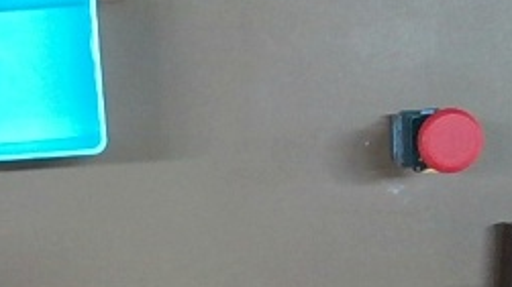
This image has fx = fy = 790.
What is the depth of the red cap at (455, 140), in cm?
48.6
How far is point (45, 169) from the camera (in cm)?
55.3
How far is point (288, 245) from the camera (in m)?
0.561
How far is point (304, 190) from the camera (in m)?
0.556
